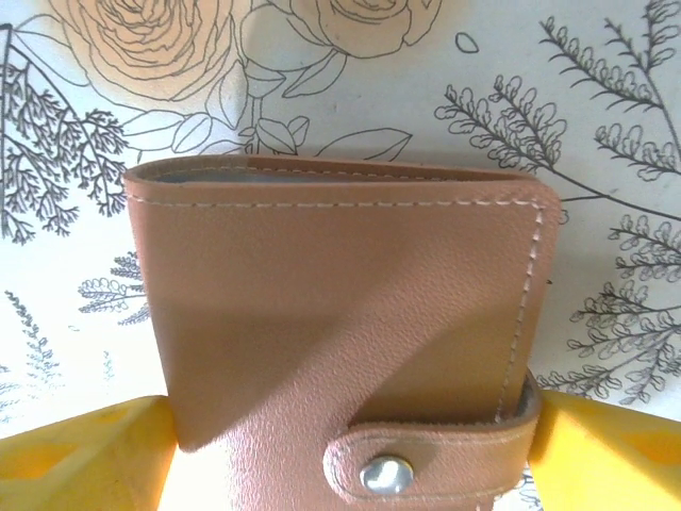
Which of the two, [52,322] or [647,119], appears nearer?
[647,119]

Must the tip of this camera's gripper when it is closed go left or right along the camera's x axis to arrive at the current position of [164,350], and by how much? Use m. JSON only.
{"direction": "left", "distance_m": 0.034}

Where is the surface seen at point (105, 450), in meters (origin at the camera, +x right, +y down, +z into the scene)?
(-0.040, 0.033, 0.068)

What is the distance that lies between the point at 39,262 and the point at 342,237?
0.084m

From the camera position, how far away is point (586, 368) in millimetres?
98

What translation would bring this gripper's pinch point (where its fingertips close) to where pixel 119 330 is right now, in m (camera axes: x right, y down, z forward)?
(-0.060, -0.016, 0.015)

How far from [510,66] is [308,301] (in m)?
0.055

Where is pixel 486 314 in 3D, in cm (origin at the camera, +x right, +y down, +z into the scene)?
(2.4, 1.0, 6.9)

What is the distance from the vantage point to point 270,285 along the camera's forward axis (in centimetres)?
6.7

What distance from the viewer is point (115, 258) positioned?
99 mm

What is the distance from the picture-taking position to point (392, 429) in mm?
74

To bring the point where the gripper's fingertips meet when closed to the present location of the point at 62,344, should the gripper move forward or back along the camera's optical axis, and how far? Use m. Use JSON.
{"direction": "forward", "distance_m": 0.018}

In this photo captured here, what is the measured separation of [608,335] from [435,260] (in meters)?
0.057

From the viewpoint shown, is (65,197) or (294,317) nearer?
(294,317)

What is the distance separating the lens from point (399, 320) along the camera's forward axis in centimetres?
6.9

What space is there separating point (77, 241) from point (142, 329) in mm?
27

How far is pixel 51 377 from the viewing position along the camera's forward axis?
11.7 centimetres

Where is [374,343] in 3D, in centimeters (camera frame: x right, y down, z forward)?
(0.5, 1.5, 7.1)

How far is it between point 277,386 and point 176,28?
0.227 feet

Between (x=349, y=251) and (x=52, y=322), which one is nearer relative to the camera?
(x=349, y=251)

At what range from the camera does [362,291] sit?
0.221ft

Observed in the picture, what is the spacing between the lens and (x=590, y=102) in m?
0.075

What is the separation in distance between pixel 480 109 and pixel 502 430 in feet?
0.194

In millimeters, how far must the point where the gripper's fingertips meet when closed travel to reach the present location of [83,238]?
74

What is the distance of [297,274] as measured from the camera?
0.218 ft
